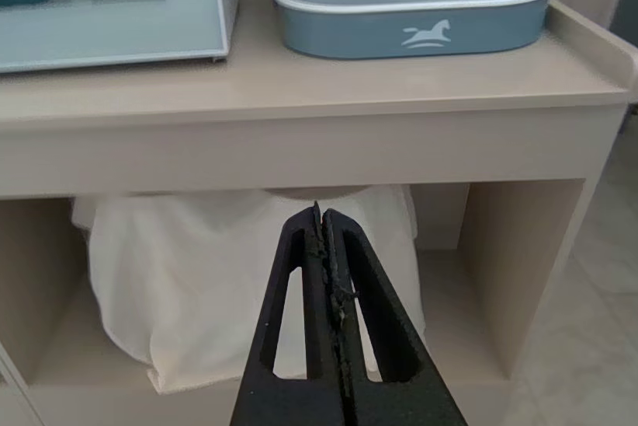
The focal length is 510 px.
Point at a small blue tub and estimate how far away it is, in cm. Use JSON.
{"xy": [358, 14], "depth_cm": 57.5}
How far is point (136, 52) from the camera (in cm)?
59.9
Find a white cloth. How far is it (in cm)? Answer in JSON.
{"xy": [182, 246], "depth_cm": 76.7}
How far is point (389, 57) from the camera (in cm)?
60.2
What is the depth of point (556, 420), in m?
1.20
